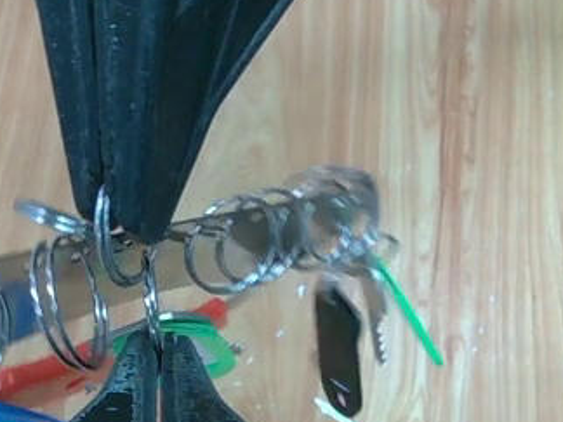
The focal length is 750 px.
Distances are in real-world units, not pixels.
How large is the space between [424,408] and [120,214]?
302 millimetres

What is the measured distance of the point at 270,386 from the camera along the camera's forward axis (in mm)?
397

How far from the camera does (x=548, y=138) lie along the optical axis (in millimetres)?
436

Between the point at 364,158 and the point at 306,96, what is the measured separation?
51 millimetres

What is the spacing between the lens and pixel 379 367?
39.8cm

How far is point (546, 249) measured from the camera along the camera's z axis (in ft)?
1.365

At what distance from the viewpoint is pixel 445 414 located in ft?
1.281

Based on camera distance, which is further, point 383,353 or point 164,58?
point 383,353

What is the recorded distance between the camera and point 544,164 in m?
0.431

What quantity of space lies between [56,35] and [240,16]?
0.037m

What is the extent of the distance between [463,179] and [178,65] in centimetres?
32.6

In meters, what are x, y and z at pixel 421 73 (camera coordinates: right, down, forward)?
(0.077, -0.078, 0.451)

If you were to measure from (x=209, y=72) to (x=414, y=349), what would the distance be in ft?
0.964

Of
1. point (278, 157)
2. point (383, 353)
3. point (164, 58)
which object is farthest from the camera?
point (278, 157)

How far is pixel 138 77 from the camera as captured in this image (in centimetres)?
11.4

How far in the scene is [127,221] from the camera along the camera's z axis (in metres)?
0.125

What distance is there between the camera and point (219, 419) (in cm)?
9.9

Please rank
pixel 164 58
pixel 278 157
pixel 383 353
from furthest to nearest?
1. pixel 278 157
2. pixel 383 353
3. pixel 164 58

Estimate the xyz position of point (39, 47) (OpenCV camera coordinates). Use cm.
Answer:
(-15.4, -10.4, 46.7)

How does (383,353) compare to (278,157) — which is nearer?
(383,353)

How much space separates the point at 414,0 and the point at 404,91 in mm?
59

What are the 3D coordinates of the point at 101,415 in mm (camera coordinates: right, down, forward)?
(-24, 27, 96)
